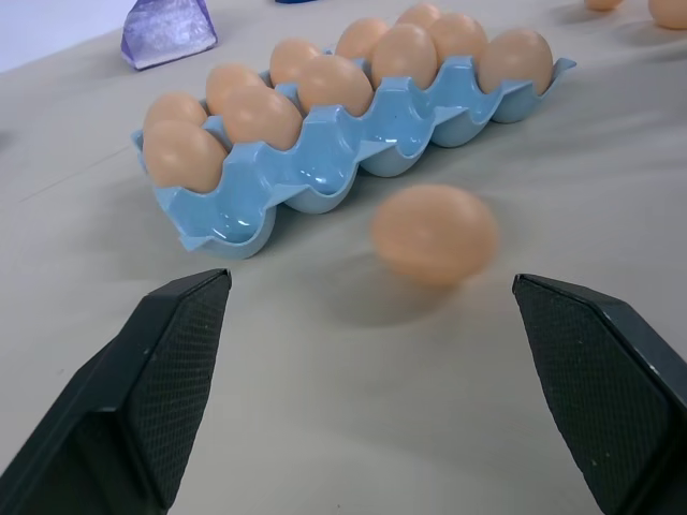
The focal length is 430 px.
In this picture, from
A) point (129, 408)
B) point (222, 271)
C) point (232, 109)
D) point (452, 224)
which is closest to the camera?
point (129, 408)

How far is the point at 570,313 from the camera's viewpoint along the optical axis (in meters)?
0.079

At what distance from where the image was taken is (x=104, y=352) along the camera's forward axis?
6.4 cm

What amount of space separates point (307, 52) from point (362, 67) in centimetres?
3.6

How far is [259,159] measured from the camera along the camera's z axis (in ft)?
0.677

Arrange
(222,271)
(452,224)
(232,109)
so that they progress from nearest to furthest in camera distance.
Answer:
(222,271)
(452,224)
(232,109)

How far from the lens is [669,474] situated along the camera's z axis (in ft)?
0.191

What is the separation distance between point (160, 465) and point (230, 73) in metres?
0.236

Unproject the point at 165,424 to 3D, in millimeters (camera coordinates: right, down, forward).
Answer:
(-28, 26, 66)

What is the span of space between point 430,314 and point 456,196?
48 millimetres

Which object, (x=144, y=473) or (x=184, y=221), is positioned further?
(x=184, y=221)

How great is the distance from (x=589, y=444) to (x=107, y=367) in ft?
0.264

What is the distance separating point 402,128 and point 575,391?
0.620ft

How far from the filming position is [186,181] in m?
0.213

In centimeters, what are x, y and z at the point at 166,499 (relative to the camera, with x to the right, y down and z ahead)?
(-2.8, 3.8, 6.7)

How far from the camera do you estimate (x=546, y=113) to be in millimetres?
269

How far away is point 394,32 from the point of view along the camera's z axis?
250 mm

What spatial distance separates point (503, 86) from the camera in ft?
0.793

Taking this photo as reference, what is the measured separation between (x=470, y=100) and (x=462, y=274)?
0.138 meters

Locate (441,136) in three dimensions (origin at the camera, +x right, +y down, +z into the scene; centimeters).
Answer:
(5.8, -7.2, 25.0)

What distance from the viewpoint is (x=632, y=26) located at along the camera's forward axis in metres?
0.332

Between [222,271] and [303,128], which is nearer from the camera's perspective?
[222,271]

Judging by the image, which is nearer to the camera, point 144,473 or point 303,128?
point 144,473
